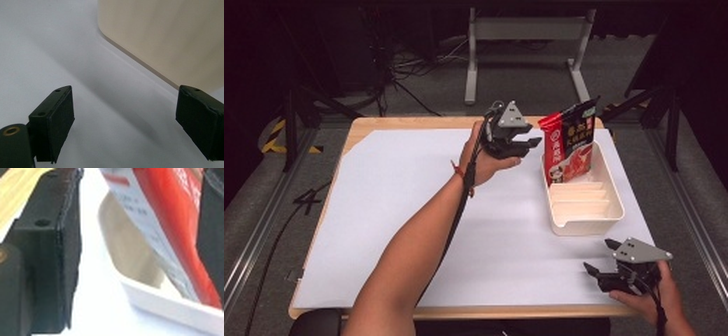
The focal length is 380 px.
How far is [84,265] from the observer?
1.102 ft

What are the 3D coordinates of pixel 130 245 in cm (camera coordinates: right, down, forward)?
(1.4, -0.5, 28.1)

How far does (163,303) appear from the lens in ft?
0.835

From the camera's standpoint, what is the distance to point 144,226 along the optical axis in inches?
7.22

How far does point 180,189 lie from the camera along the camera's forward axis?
0.556 ft

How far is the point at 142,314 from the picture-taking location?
29.7 cm

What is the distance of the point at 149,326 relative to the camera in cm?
28.9

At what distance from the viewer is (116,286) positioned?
1.040 ft

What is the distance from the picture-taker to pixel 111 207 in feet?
0.848

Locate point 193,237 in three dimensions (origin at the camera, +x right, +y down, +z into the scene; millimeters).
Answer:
(40, -8, 187)

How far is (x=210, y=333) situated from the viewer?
26.6 cm

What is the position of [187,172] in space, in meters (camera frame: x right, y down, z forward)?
(0.036, -0.038, 0.178)
